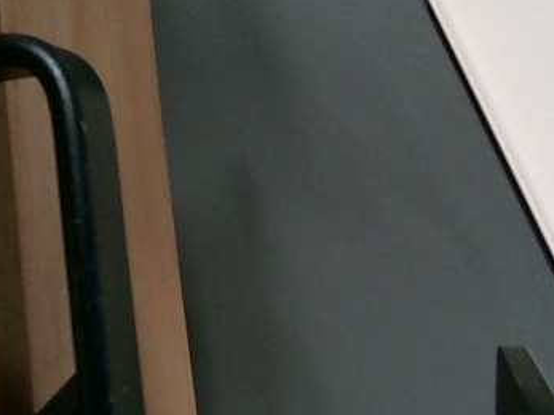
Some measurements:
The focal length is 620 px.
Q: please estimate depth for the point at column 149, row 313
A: 21.3 cm.
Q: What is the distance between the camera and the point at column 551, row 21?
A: 33.9 cm.
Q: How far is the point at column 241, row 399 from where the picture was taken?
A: 40.1 cm.
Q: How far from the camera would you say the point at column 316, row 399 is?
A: 38.7 cm.
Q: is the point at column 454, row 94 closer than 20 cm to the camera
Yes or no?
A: No.
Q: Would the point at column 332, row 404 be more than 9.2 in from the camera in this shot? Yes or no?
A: Yes.
